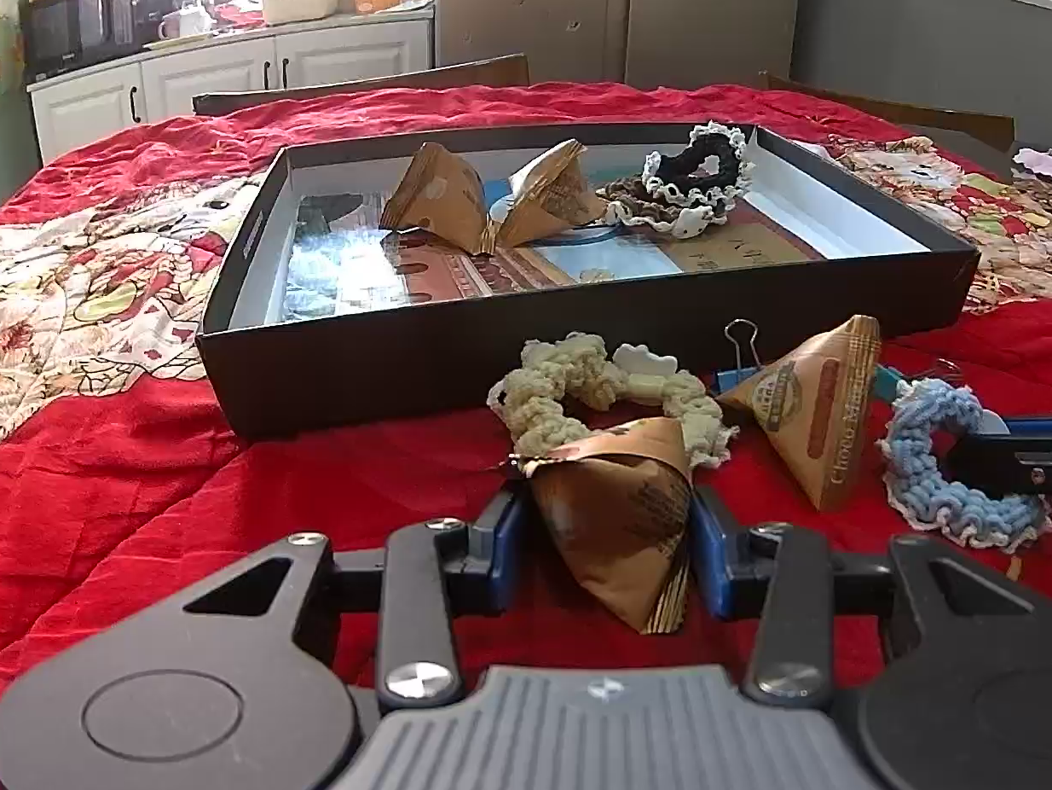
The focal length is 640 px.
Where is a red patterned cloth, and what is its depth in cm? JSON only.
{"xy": [111, 501], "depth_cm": 15.5}
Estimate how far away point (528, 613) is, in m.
0.14
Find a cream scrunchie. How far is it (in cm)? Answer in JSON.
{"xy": [528, 400], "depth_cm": 18.8}
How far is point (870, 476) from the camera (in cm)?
19.4
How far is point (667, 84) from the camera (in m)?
1.49
